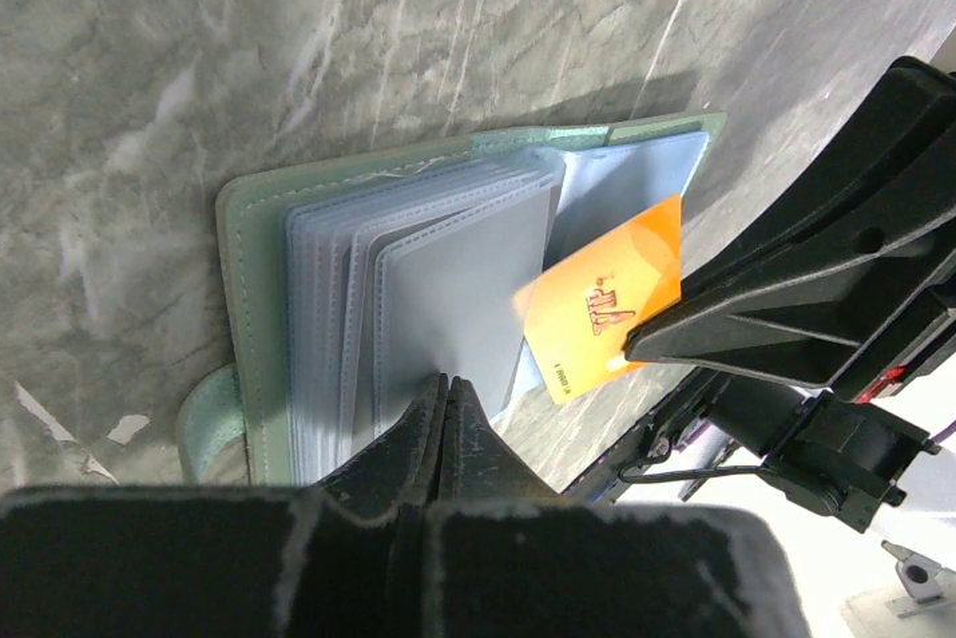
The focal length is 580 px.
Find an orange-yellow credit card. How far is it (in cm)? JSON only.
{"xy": [611, 284], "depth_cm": 17.9}
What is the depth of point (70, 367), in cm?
9.8
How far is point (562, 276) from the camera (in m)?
0.166
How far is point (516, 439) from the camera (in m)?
0.264
